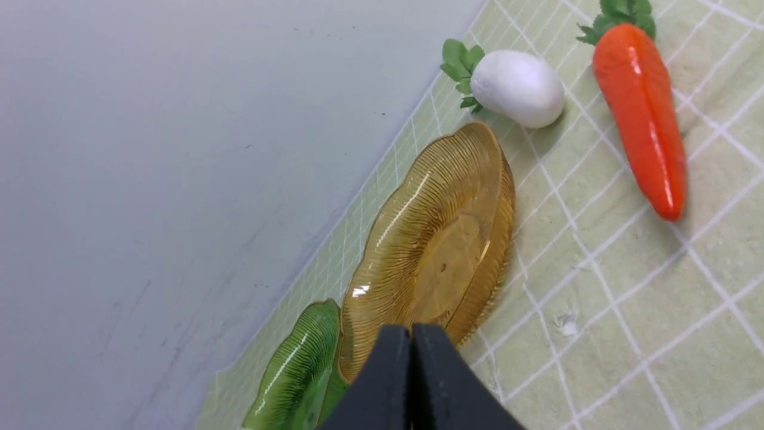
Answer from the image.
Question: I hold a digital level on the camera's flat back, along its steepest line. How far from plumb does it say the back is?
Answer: 18 deg.

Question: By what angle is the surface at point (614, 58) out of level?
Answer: 11 deg.

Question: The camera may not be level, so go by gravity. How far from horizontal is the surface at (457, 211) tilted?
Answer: 5 deg.

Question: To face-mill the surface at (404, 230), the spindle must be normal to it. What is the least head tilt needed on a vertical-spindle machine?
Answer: 56 deg.

